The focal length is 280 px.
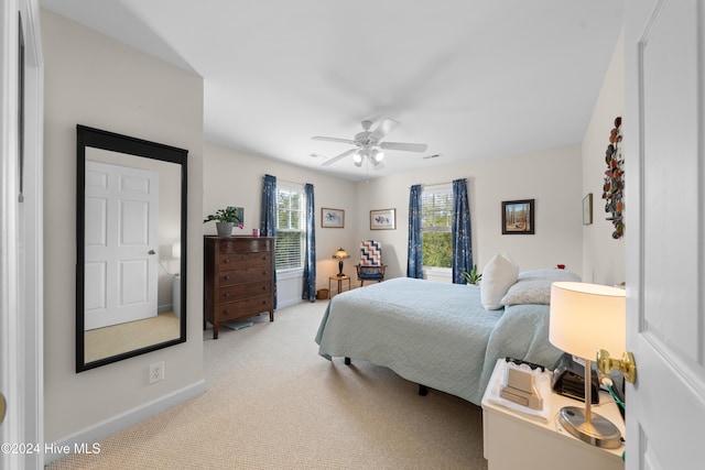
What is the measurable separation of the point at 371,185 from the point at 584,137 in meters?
3.58

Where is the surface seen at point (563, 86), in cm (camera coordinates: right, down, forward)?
(174, -123, 228)

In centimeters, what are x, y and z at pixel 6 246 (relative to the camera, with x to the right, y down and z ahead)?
(-64, 2, 51)

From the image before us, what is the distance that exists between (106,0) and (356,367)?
10.3ft

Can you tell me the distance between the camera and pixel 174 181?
208cm

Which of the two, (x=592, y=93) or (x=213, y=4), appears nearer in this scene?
(x=213, y=4)

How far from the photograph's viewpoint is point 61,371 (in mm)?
1595

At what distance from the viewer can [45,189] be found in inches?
61.2

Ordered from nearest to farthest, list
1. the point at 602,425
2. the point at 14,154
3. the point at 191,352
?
1. the point at 14,154
2. the point at 602,425
3. the point at 191,352

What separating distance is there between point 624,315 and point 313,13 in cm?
205

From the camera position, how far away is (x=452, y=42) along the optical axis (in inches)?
70.0

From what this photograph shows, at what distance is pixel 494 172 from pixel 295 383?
13.5ft

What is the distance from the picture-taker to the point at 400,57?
195 centimetres

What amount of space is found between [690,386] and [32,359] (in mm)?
2284

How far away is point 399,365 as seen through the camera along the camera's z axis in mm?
2131

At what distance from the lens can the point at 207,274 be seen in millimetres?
3418

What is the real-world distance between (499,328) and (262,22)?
2.37 meters

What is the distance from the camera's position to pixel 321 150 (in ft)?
13.1

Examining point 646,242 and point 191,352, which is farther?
point 191,352

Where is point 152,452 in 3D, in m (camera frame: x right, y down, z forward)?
(-1.18, 1.29, 1.62)

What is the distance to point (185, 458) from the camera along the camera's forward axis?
159 centimetres

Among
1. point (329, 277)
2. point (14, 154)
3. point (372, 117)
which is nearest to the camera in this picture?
point (14, 154)

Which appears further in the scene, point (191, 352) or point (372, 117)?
point (372, 117)
